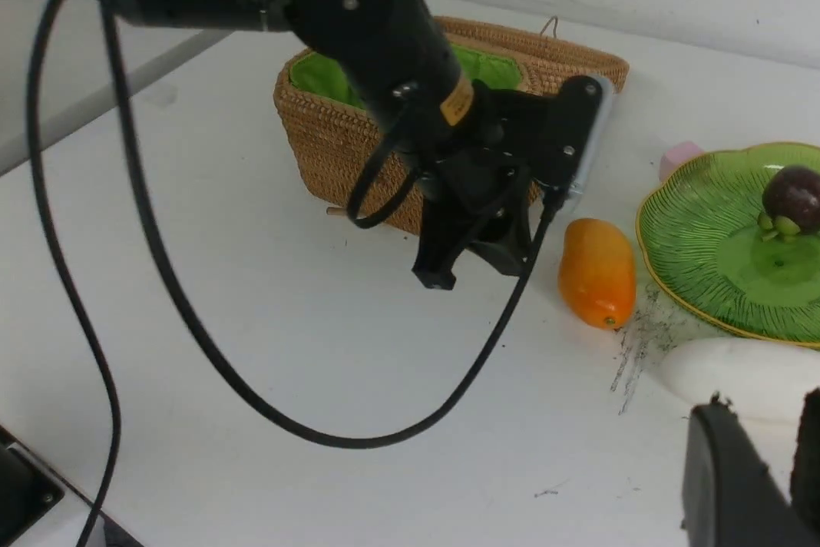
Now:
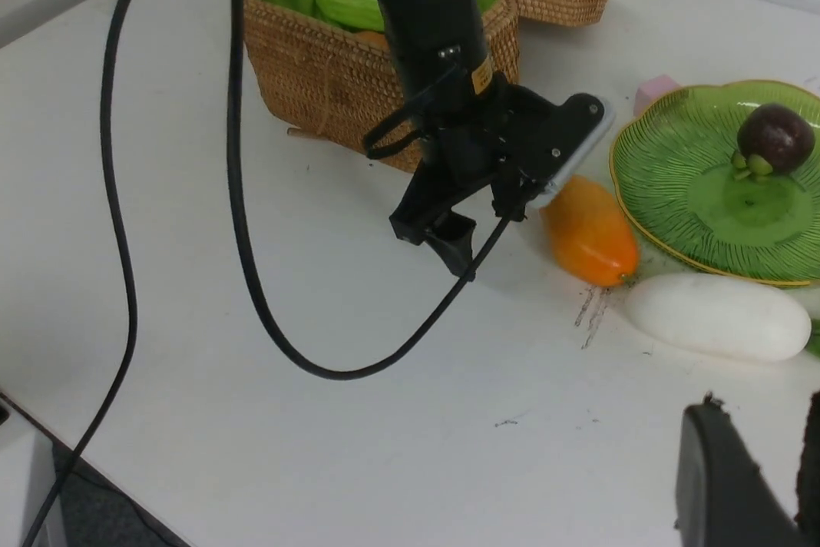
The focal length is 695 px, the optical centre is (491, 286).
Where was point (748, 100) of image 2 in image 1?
[771, 162]
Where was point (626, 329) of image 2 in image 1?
[663, 393]
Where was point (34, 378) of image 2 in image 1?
[86, 458]
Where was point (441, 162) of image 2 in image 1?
moved
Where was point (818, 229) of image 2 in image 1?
out of view
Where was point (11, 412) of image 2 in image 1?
[66, 492]
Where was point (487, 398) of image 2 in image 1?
[527, 467]
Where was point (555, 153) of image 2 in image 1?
moved
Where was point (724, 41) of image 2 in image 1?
[744, 105]
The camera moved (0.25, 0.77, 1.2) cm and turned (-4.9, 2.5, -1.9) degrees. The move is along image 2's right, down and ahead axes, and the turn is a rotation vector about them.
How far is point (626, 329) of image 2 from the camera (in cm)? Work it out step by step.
Match in image 1: (663, 393)
Lens distortion: small
Corrected for the turn = (663, 393) rotated by (4.9, -2.5, 1.9) degrees = (627, 337)
Parallax in y = 337 - 329 = 8 px, too small to triangulate
Estimated depth ≈ 54.5 cm
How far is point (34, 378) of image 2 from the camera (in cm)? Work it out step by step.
Match in image 1: (86, 458)
Lens distortion: small
Corrected for the turn = (86, 458) rotated by (4.9, -2.5, 1.9) degrees = (47, 386)
Parallax in x = 47 - 34 = 13 px
Pixels from centre = 47 - 491 = -444 px
Depth = (focal length * move right - pixels from centre * move ahead) / parallax = (695 * 0.25 - (-444) * 1.2) / 13 = (173.75 - (-532.8)) / 13 = 706.55 / 13 = 54.3 cm
